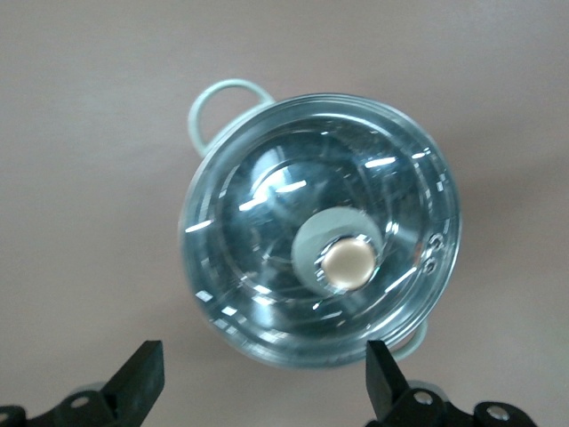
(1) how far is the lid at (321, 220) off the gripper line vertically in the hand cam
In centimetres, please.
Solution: up 5.3
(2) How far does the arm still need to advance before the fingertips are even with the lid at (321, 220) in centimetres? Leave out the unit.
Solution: 8.6
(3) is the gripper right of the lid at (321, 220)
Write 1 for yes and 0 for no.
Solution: 0
